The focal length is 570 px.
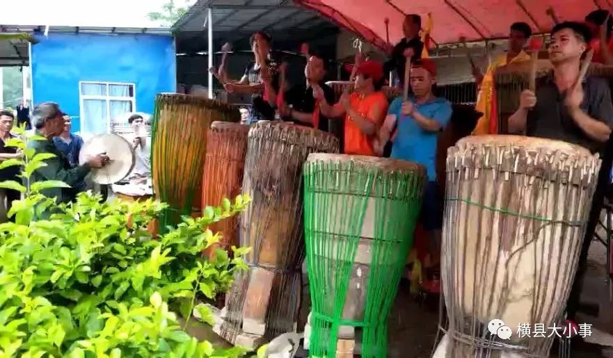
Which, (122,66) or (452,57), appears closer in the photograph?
(452,57)

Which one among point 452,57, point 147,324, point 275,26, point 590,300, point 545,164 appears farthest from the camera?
point 275,26

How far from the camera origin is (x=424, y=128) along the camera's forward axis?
304cm

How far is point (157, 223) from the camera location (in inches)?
146

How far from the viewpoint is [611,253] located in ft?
13.4

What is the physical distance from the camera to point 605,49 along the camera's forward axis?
327 cm

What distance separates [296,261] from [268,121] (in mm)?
708

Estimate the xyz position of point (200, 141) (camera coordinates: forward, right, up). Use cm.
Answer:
(376, -70, 25)

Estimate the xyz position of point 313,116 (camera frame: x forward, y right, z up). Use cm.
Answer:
(370, 4, 40)

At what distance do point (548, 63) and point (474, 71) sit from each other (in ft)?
4.33

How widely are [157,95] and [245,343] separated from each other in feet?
6.08

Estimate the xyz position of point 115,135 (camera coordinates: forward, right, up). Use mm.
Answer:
(3828, -1279, 288)

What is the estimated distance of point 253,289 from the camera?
277 cm

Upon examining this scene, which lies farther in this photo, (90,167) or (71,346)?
(90,167)

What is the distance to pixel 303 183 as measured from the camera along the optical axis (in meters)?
2.66

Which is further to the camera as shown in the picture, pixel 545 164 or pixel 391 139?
pixel 391 139

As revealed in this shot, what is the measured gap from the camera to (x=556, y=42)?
2.39 meters

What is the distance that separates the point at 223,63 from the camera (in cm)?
483

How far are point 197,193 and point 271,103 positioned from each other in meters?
0.80

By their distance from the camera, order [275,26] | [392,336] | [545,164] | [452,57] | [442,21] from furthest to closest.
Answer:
[275,26]
[452,57]
[442,21]
[392,336]
[545,164]

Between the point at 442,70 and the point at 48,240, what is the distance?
21.2ft

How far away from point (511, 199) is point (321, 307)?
94 cm

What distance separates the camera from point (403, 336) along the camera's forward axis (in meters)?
3.11
